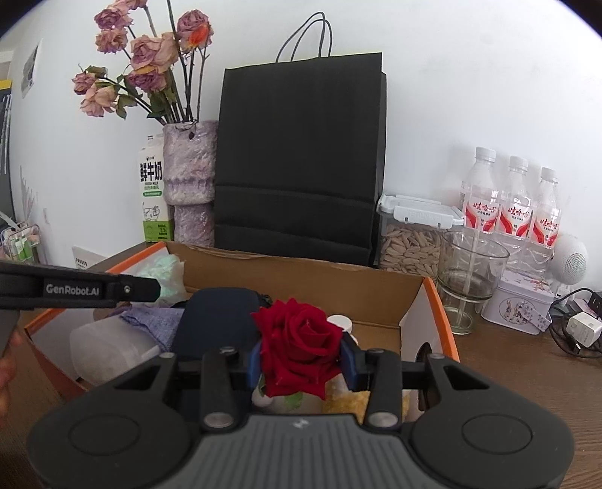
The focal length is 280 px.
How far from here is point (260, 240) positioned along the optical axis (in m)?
0.43

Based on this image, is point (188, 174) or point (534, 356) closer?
point (534, 356)

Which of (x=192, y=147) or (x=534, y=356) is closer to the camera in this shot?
(x=534, y=356)

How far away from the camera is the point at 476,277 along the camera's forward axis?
26.5 centimetres

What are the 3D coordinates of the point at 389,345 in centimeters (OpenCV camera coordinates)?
(9.3, 7.8, 28.1)

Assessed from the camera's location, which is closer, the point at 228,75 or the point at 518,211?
the point at 518,211

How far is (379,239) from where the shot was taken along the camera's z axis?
377mm

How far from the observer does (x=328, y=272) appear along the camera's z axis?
11.94 inches

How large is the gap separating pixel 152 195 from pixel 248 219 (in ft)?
0.84

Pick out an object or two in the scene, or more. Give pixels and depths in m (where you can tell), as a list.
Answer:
- tin (520, 305): 0.289 m
- glass (468, 278)
- seed jar (414, 240): 0.347 m

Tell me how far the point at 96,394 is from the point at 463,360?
0.32 meters

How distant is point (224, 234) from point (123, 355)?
1.038 ft

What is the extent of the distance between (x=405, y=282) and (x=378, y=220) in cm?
11.4

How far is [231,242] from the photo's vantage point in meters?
0.45

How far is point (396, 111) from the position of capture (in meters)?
0.38

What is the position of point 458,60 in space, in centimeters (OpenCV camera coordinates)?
(25.5, -34.4, 30.2)

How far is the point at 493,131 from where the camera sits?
1.087 feet

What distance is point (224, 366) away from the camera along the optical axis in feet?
0.27
